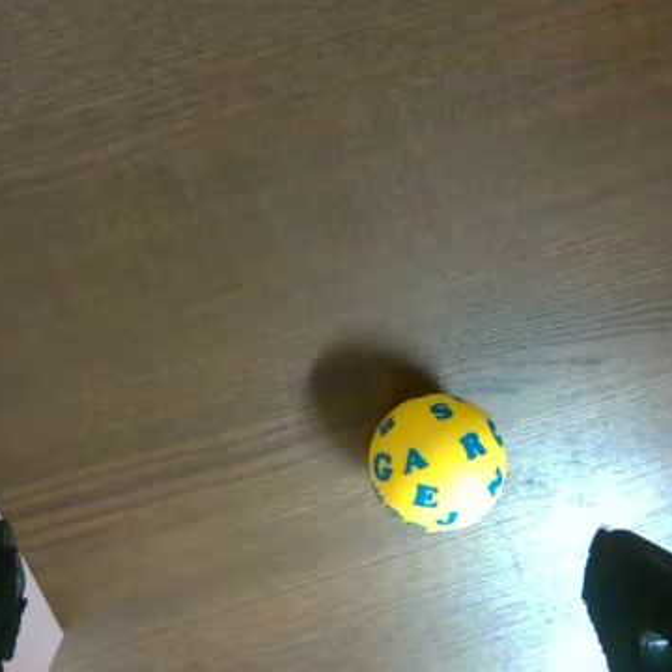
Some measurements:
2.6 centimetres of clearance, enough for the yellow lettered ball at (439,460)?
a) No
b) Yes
a) No
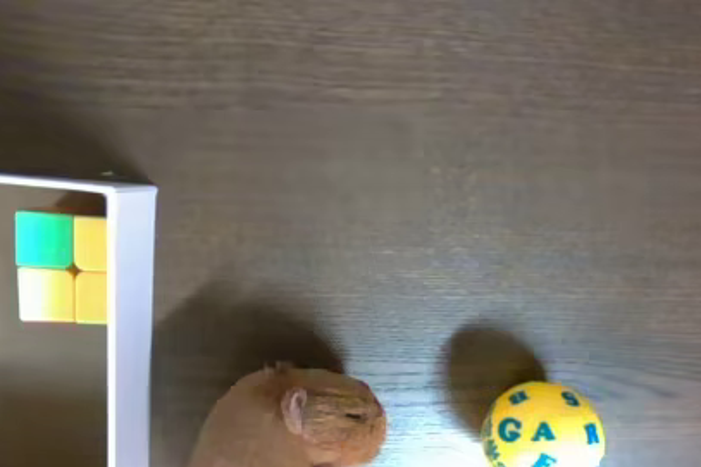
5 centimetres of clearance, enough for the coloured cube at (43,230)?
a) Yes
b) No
a) Yes
